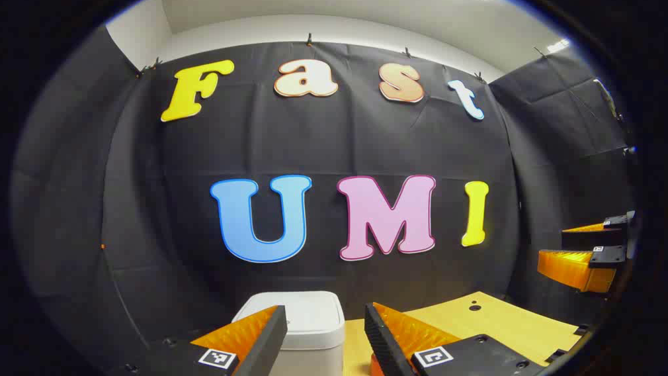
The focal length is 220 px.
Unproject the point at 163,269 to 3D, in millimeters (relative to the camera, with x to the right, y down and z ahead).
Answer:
(-641, 326, 545)

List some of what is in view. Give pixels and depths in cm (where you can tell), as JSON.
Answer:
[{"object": "counter", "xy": [497, 327]}, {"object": "white garbage bin", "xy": [305, 343], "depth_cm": 26.0}]

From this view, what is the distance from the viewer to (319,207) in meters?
0.67

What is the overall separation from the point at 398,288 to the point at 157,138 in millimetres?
1167

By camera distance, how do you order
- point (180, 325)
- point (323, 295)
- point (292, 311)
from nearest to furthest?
point (292, 311) < point (323, 295) < point (180, 325)

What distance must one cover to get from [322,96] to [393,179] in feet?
1.39

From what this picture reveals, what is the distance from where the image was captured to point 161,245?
1.842 feet

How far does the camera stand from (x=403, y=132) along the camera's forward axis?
72.9 centimetres

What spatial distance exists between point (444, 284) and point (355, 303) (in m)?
0.40

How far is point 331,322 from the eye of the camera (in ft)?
1.00

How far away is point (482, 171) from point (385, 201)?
49.9 centimetres

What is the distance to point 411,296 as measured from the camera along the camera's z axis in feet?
2.34

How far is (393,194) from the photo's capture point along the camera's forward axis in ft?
2.28

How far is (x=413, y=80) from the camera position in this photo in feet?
2.54

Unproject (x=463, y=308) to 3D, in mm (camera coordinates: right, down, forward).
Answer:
(570, 564, 640)

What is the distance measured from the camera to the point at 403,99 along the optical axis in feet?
2.46

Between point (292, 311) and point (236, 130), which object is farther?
point (236, 130)

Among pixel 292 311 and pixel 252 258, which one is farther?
pixel 252 258
